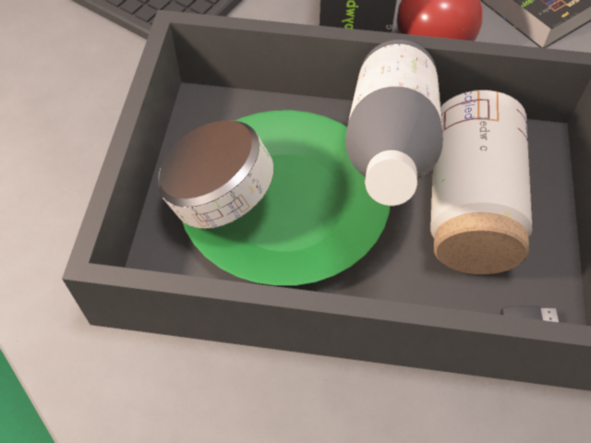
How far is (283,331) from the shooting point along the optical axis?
475 mm

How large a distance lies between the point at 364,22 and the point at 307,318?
28.7cm

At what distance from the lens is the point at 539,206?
1.869 ft

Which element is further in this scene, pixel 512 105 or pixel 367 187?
pixel 512 105

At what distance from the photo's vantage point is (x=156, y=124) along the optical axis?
1.892 ft

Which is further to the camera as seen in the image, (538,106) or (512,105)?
(538,106)

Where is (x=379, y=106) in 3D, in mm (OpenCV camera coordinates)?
(53, -73, 441)

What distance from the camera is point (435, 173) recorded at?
0.534 meters

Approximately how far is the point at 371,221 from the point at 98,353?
22.9 centimetres

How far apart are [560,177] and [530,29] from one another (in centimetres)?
17.3

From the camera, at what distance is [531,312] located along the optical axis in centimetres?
50.9

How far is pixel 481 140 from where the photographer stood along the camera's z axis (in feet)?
1.686

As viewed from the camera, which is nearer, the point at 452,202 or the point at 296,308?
the point at 296,308

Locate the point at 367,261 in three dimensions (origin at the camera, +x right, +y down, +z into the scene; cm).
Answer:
(5.6, 3.2, 54.1)

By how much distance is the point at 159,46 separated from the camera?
1.853 ft

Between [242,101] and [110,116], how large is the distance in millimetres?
120

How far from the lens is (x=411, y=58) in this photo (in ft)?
1.707

